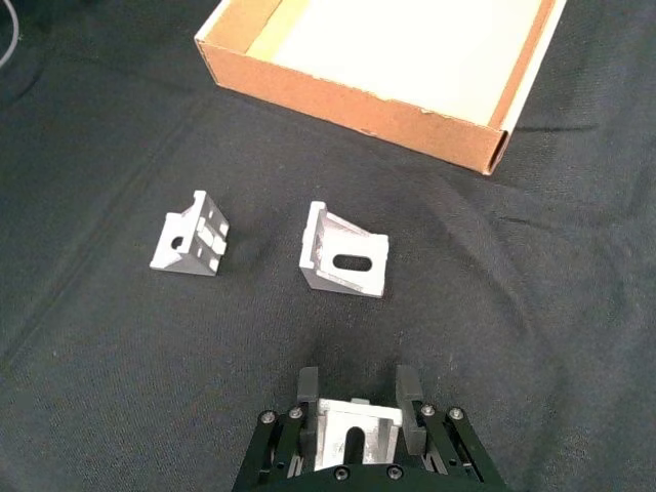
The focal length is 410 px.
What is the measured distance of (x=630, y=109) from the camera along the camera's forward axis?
0.26 m

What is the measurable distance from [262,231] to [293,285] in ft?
0.13

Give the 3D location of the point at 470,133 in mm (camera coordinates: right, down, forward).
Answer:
(78, -61, 217)

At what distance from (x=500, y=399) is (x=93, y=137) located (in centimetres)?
30.3

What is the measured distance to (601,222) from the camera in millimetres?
228

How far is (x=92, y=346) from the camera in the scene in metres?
0.23

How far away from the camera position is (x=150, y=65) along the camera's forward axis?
302mm

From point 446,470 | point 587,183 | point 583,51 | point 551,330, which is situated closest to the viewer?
point 446,470

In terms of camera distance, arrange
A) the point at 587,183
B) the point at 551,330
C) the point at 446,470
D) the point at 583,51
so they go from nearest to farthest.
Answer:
the point at 446,470 < the point at 551,330 < the point at 587,183 < the point at 583,51

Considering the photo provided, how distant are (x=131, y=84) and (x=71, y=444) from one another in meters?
0.24

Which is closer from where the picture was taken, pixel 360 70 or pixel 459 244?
pixel 459 244

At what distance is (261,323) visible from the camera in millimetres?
222

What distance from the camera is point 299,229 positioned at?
24.1 cm

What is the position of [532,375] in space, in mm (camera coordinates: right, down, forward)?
(103, 65, 201)

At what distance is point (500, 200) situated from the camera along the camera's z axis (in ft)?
0.78

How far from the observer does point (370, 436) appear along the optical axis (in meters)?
0.16

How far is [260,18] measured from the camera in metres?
0.30

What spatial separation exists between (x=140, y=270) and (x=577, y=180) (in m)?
0.27

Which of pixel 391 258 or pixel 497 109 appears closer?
pixel 391 258

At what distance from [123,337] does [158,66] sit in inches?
7.96

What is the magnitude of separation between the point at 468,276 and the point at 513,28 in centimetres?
19.1

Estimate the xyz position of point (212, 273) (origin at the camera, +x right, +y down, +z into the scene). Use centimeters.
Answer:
(-6.5, 1.5, 22.9)

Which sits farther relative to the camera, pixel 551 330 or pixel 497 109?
pixel 497 109
